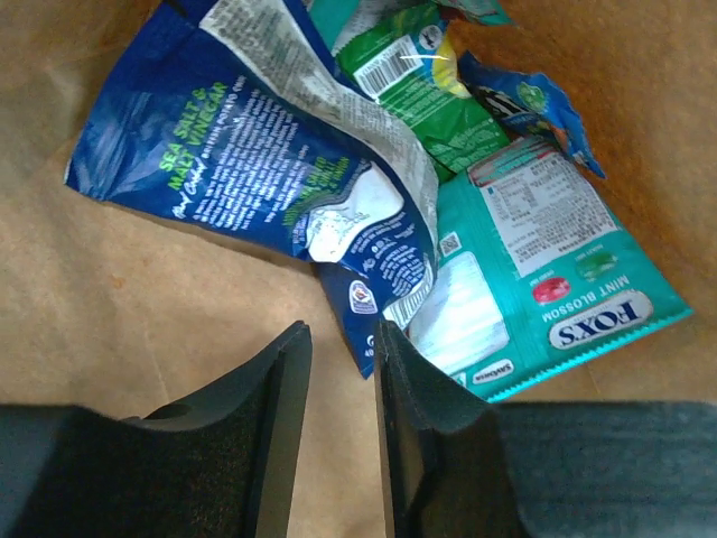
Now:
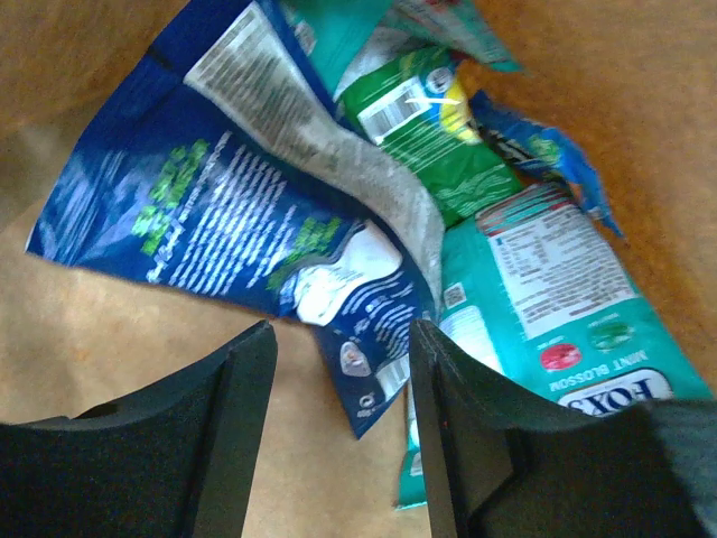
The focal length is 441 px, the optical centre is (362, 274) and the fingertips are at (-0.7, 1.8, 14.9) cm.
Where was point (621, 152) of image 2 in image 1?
[603, 98]
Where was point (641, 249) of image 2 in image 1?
[620, 191]
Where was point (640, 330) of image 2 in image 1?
[622, 257]
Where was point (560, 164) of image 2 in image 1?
[546, 110]
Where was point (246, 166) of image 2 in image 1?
[261, 107]
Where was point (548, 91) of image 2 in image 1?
[533, 45]
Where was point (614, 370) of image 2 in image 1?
[600, 296]
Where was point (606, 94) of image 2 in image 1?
[589, 40]
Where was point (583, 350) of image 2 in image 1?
[571, 281]
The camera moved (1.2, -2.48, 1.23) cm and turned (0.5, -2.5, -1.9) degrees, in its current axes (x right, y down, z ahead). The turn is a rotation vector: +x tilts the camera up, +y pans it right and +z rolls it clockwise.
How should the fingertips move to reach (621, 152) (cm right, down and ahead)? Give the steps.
In image 1: (603, 98)
Lens distortion: small
Corrected for the turn = (603, 98) rotated by (-0.5, 2.5, 1.9) degrees = (634, 107)
Disparity in y = 107 - 152 = -45 px
Pixels from centre = 107 - 274 = -167 px
Depth = (focal length * move down - pixels from centre * move ahead) / disparity = (441 * (-2.48) - (-167) * 1.23) / (-45) = (-1093.68 - (-205.41)) / (-45) = -888.27 / (-45) = 19.7 cm
Right of the camera = (x - centre x) * depth / focal length = (621 - 362) * 19.7 / 441 = 11.6 cm
Down from the camera = (y - centre y) * depth / focal length = (152 - 274) * 19.7 / 441 = -5.4 cm
Offset = (right, down, depth) - fingertips = (11.6, -5.4, 19.7) - (-0.7, 1.8, 14.9) = (12.3, -7.2, 4.8) cm
Between the fingers? no
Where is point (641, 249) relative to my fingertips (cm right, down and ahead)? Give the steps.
In image 1: (620, 191)
Lens distortion: small
Corrected for the turn = (620, 191) rotated by (-0.5, 2.5, 1.9) degrees = (649, 202)
Disparity in y = 202 - 249 = -47 px
Pixels from centre = 202 - 274 = -72 px
Depth = (focal length * move down - pixels from centre * move ahead) / disparity = (441 * (-2.48) - (-72) * 1.23) / (-47) = (-1093.68 - (-88.56)) / (-47) = -1005.12 / (-47) = 21.4 cm
Right of the camera: about 13.7 cm
Down from the camera: about -1.3 cm
Offset = (right, down, depth) - fingertips = (13.7, -1.3, 21.4) - (-0.7, 1.8, 14.9) = (14.4, -3.1, 6.5) cm
Between the fingers? no
